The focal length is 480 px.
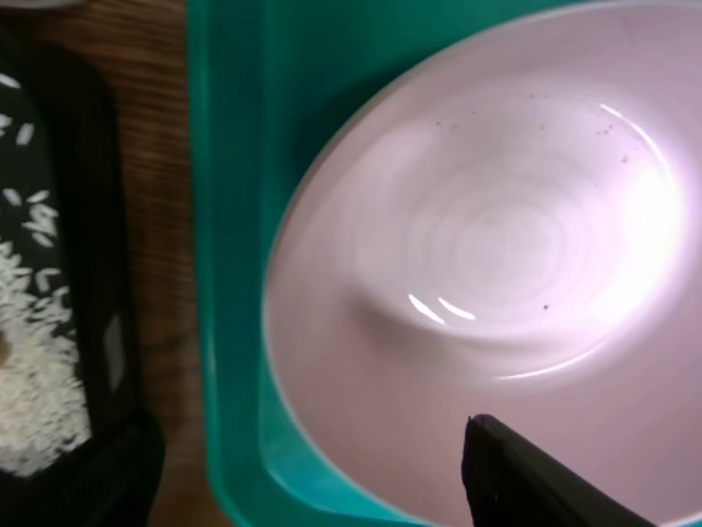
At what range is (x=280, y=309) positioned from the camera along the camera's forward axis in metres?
0.101

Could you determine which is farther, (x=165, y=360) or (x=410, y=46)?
(x=165, y=360)

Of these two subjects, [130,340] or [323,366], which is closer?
[323,366]

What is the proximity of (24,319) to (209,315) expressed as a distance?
73 mm

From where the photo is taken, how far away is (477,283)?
138 millimetres

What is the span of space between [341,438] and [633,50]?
103 millimetres

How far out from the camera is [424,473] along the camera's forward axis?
12.6cm

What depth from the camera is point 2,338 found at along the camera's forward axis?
0.156 m

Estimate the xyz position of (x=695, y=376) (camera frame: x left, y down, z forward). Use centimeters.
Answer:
(-8.3, 2.7, 12.1)

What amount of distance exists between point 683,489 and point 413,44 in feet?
0.404

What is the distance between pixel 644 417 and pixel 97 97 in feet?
0.542

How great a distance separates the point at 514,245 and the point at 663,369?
48 millimetres

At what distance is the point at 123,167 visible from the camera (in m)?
0.136

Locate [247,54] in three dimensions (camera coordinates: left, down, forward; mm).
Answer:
(26, -52, 118)

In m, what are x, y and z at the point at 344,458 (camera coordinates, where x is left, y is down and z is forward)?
(0.002, 0.047, 0.115)

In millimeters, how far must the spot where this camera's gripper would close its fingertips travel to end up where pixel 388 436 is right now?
39

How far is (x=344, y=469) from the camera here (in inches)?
4.49

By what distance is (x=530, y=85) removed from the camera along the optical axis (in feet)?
0.353

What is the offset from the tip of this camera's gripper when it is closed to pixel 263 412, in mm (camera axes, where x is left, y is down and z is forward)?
(23, 19, 74)

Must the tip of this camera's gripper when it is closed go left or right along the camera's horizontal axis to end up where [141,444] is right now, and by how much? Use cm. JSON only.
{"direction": "left", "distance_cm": 2.9}

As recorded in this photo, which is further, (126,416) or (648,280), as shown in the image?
(126,416)

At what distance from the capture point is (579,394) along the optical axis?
0.135m

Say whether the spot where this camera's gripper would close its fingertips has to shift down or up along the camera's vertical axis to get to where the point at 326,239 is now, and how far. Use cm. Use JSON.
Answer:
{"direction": "up", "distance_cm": 4.0}

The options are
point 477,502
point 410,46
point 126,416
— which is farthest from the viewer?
point 126,416

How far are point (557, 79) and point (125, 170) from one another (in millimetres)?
117

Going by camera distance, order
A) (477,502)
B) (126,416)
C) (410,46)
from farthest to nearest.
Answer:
(126,416) > (410,46) > (477,502)

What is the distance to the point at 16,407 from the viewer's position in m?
0.170
